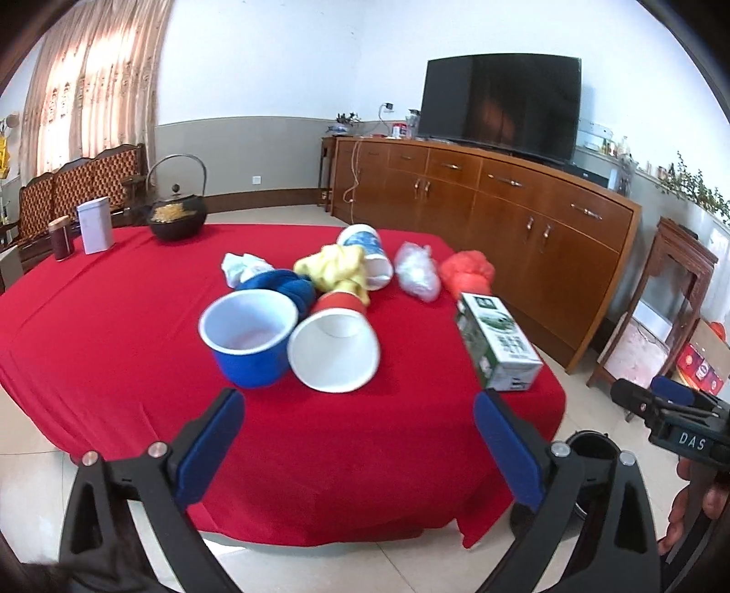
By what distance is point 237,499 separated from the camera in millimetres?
285

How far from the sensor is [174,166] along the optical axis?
6.428 feet

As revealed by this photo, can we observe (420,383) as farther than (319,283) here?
No

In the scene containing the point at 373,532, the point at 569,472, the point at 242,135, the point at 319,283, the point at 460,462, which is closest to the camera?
the point at 569,472

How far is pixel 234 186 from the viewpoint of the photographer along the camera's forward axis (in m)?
2.405

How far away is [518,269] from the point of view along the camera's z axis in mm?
1120

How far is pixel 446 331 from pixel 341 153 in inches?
91.99

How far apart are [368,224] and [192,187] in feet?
5.828

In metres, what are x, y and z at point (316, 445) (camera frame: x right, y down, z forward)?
(-0.035, 0.117, 0.223)

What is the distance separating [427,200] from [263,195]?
6.065ft

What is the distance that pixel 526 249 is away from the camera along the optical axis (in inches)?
41.72

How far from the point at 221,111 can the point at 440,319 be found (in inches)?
111.07

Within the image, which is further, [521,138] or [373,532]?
[521,138]

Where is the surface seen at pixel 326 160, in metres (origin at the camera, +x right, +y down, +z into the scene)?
(-0.301, -1.541, 2.532)

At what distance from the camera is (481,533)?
35.8 cm

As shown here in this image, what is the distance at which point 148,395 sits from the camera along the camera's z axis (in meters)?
0.200

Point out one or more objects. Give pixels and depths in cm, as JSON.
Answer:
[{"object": "blue cup", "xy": [249, 340], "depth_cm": 25.5}, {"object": "red paper cup", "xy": [336, 349], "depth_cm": 21.5}, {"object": "blue-and-white cup", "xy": [367, 256], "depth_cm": 36.2}, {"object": "desk", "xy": [320, 447], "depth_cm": 22.5}]

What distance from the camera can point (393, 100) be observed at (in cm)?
200.9
